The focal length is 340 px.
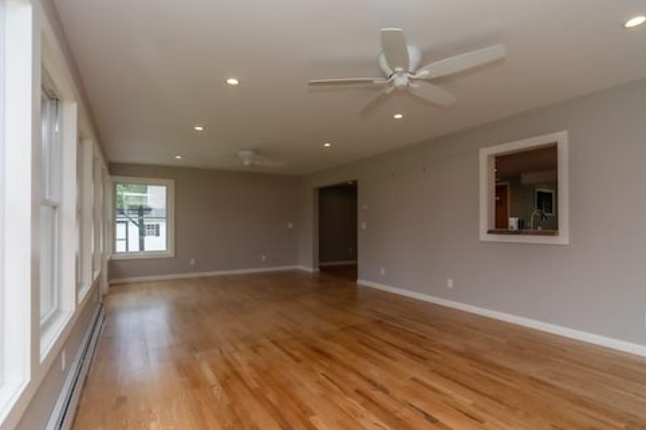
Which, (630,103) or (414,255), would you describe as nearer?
(630,103)

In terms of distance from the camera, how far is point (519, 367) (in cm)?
294

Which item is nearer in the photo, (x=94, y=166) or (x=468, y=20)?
(x=468, y=20)

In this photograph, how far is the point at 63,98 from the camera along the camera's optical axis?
253 cm

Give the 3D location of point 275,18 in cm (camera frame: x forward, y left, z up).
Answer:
(223, 31, 128)

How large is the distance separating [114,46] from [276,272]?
260 inches

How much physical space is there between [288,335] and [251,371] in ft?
3.14

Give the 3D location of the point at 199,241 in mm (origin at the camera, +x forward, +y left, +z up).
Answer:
(8066, 2876, -623)

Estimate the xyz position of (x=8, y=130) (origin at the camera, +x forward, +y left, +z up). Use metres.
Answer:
(1.45, 1.30, 0.35)

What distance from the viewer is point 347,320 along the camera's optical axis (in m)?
4.38

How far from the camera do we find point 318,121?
437 centimetres

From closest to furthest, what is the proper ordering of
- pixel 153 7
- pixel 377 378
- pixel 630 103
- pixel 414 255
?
pixel 153 7, pixel 377 378, pixel 630 103, pixel 414 255

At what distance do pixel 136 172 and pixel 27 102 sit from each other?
6606mm

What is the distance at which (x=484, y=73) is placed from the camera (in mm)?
3009

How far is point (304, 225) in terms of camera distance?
9.13 m

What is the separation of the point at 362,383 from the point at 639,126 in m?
3.51

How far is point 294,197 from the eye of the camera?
9265mm

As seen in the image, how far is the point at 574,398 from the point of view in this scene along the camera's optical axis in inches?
95.6

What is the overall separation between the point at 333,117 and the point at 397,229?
8.72 ft

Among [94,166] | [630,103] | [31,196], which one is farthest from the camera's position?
[94,166]

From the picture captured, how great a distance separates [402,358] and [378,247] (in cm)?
343

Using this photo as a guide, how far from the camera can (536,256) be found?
13.3 feet

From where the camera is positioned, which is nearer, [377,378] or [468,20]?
[468,20]
